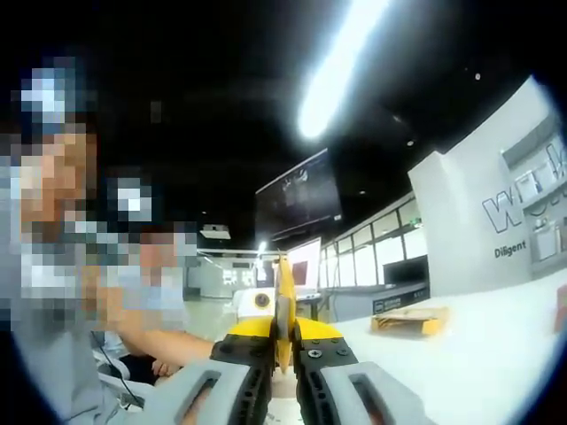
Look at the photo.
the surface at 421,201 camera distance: 2.33 m
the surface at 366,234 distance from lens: 4.79 m
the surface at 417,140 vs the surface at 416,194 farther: the surface at 416,194
